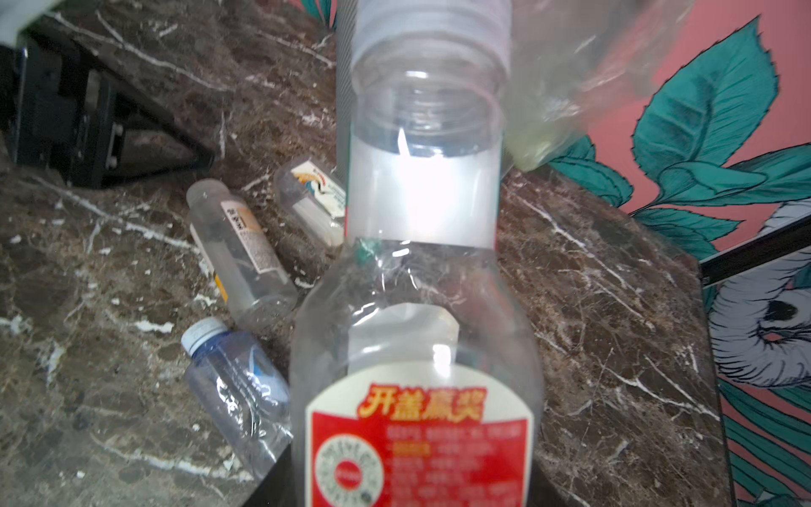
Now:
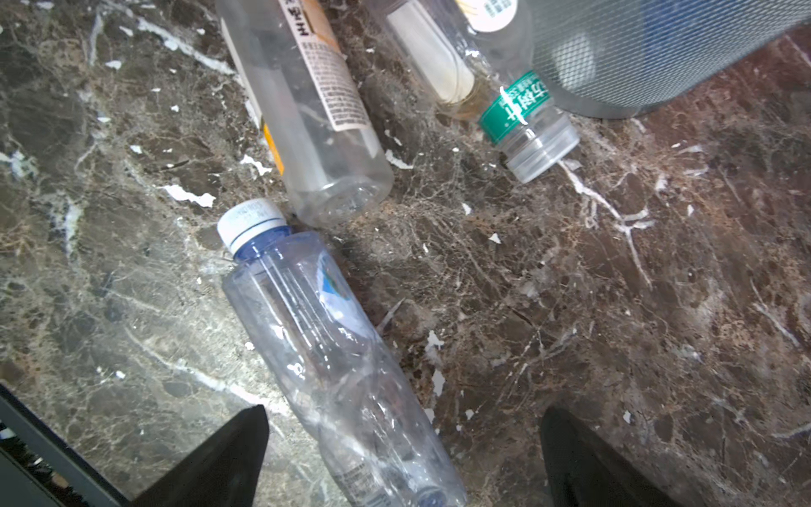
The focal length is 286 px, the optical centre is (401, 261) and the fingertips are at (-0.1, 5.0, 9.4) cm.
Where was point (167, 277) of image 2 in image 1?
[130, 387]
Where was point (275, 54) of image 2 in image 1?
[220, 233]
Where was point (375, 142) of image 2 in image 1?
[285, 275]
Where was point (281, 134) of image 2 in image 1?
[226, 277]
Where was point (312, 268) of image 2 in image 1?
[245, 360]
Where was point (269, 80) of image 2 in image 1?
[217, 248]
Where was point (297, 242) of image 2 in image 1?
[235, 343]
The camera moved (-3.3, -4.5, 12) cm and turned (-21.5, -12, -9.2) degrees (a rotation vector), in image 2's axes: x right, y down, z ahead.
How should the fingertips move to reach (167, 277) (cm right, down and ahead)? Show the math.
In image 1: (130, 387)
Lens distortion: small
With the camera's turn undone = (130, 387) rotated by (21.5, 12, 9.2) degrees = (232, 232)
Disparity in x = 232 - 167 = 65 px
Pixels from centre = 232 - 401 = -169 px
Depth = (focal length * move right - pixels from centre * move ahead) / disparity = (286 * (-3.3) - (-169) * 12) / 65 = (-943.8 - (-2028)) / 65 = 1084.2 / 65 = 16.7 cm
Right of the camera: about -13.8 cm
Down from the camera: about 0.9 cm
Offset = (right, down, depth) - fingertips = (-13.8, 0.9, 16.7) - (-0.1, 5.0, 9.4) = (-13.7, -4.1, 7.3) cm
Is that point where the fingertips would close? no
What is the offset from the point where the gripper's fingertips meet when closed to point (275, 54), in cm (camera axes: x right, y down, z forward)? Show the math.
In image 1: (220, 233)
Lens distortion: small, but non-square pixels can throw off triangulation
Estimated depth: about 13.8 cm
Right of the camera: about -6.1 cm
Down from the camera: about -9.4 cm
Offset = (right, down, depth) - fingertips = (-6.1, -9.4, 13.8) - (-0.1, 5.0, 9.4) = (-6.0, -14.4, 4.4) cm
Is that point where the fingertips would close? no
